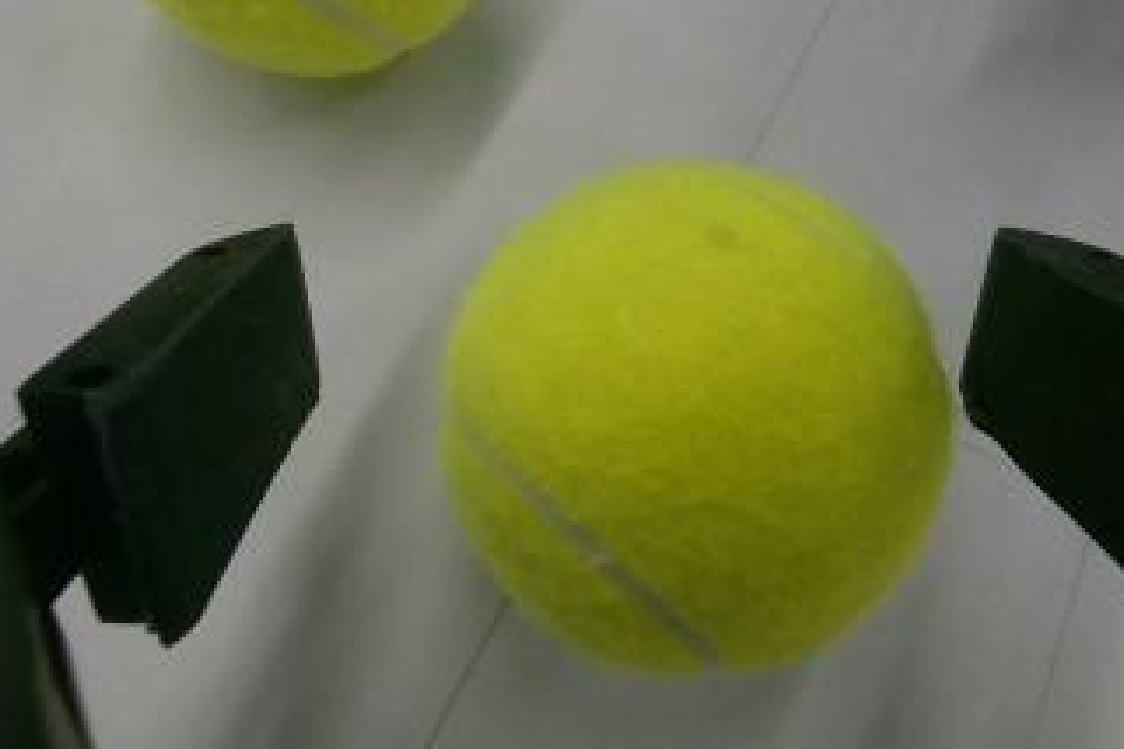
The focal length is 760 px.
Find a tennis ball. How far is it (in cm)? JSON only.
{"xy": [698, 404], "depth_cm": 7.6}
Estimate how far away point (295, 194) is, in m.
0.140
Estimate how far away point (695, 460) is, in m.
0.076
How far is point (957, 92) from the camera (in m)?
0.173
